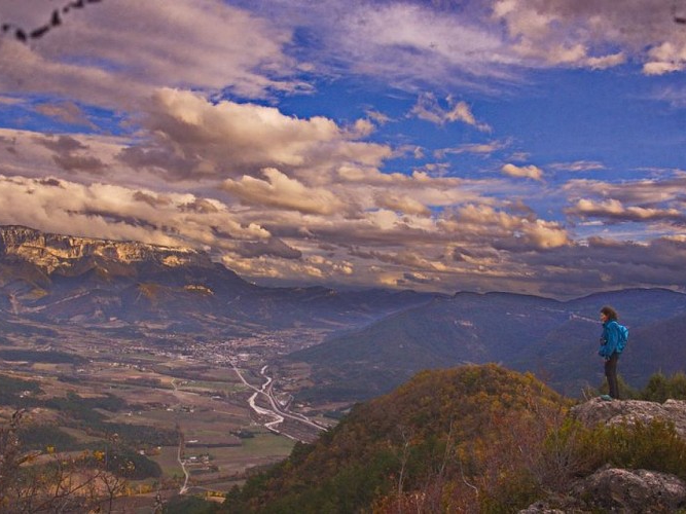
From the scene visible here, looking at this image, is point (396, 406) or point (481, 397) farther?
point (396, 406)

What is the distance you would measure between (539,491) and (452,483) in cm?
738

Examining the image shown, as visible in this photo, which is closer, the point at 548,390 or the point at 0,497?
the point at 0,497

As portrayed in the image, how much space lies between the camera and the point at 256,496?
65143mm

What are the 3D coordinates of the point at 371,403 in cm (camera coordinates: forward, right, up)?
(7956, 452, -2282)

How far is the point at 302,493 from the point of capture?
168 feet

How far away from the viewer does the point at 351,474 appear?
47.3m

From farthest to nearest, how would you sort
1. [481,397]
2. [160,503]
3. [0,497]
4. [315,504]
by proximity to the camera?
[481,397] > [315,504] > [160,503] > [0,497]

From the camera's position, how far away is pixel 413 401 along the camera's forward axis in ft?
229

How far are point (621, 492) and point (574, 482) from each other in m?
1.31

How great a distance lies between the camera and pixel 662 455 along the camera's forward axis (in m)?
12.3

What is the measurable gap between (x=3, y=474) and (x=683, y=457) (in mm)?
14135

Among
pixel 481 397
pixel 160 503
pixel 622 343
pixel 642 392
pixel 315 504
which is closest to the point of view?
pixel 160 503

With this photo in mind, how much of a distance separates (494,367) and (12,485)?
66.1m

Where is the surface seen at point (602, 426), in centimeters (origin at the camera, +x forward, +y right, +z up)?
(1357, 696, -455)

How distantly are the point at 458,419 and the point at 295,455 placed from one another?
29789 millimetres

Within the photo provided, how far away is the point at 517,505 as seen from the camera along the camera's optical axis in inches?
477

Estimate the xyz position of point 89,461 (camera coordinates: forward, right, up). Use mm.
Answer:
(13704, -6637, -5380)

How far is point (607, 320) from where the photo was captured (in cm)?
1951

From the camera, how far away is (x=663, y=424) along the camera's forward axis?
43.0ft

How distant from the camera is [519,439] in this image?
14.2 metres

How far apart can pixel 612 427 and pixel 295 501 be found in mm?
42528

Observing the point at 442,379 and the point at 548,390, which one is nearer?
the point at 548,390
